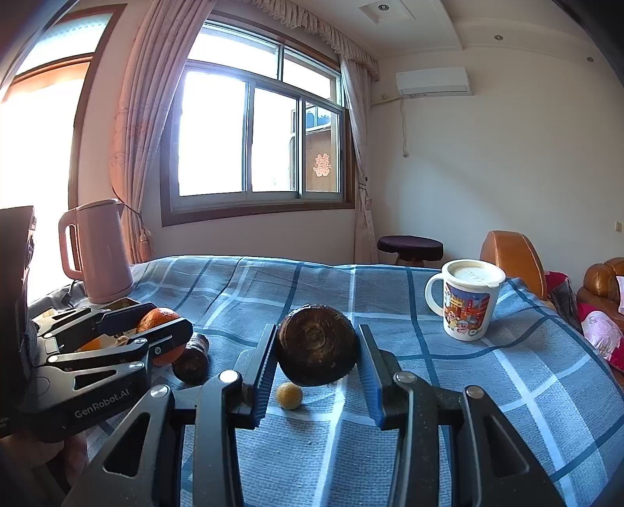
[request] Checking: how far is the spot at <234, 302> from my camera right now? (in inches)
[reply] 16 in
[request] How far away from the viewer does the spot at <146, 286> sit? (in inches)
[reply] 18 in
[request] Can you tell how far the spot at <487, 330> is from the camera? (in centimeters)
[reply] 29 cm
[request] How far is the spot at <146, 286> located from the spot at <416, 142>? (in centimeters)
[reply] 255 cm
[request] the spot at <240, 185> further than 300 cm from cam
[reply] no
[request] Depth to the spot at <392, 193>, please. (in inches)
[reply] 94 in
